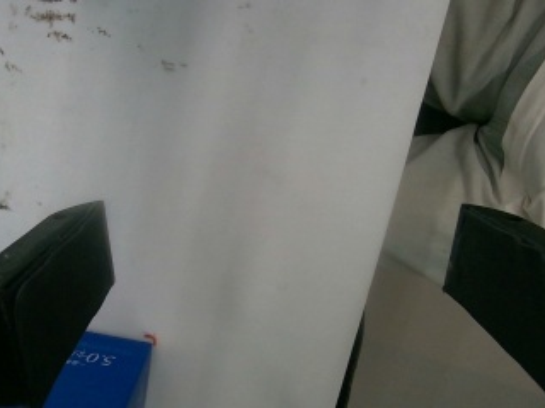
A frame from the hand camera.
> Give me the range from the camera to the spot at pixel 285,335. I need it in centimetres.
Around 26.5 cm
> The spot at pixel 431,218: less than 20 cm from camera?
No
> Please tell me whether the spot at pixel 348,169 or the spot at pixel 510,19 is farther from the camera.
The spot at pixel 510,19
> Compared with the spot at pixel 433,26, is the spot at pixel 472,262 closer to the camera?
Yes
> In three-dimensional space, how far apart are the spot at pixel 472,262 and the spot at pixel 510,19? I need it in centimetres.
Around 35.4 cm
